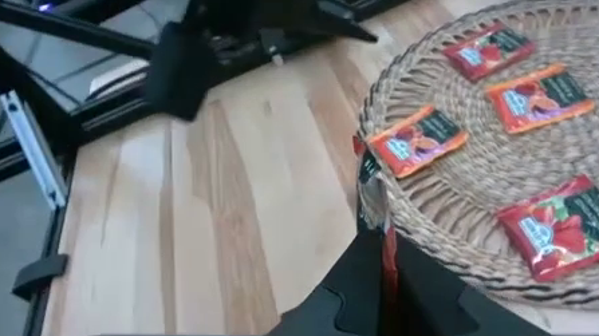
(1) Distance to the spot at pixel column 359, row 82 exceeds distance to the spot at pixel column 355, row 246 by how much?
Solution: Something like 40.9 cm.
(2) Depth check: is the spot at pixel column 422, row 301 in front of the spot at pixel column 558, row 225 from the camera's point of view? Return a boolean.
Solution: True
(3) What's the depth to the spot at pixel column 328, row 214?
Solution: 39.8 cm from the camera.
